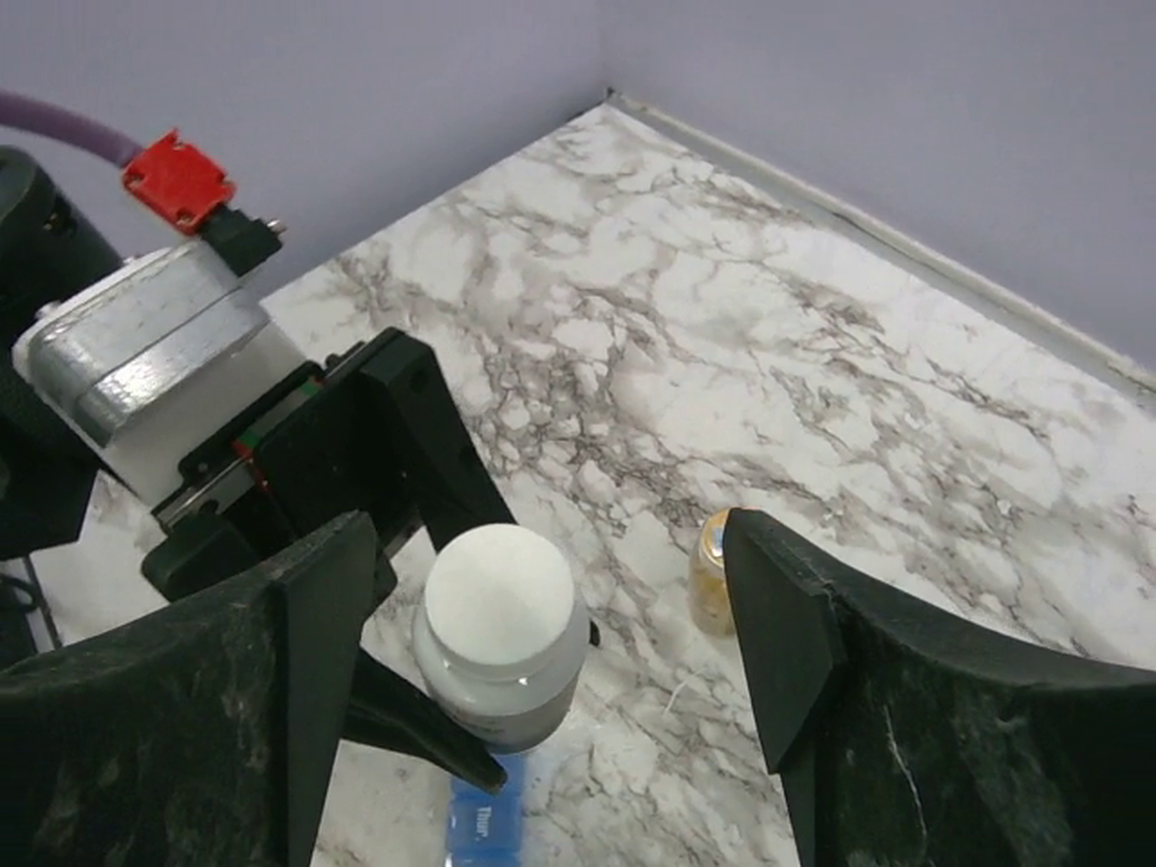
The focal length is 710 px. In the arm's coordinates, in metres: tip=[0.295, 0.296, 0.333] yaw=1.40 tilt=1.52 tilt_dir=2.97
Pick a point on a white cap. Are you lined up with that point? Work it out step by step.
White cap: at (499, 587)
Going straight down, the gripper lands at: (569, 602)
Error right in the picture: about -0.018 m
Error up in the picture: about 0.004 m
Picture right, in the arm's axes = (cos(yaw), sin(yaw)) = (cos(1.40), sin(1.40)) = (0.170, 0.985)
Picture up, in the arm's axes = (-sin(yaw), cos(yaw)) = (-0.985, 0.170)
Move = error right * picture right + error up * picture up = -0.018 * (0.170, 0.985) + 0.004 * (-0.985, 0.170) = (-0.007, -0.017) m
Target = tip + move = (0.295, 0.296) + (-0.007, -0.017) = (0.288, 0.279) m
Distance to move = sqrt((-0.007)^2 + (-0.017)^2) = 0.018 m
Lined up (within 0.02 m)? 0.018 < 0.02, so yes
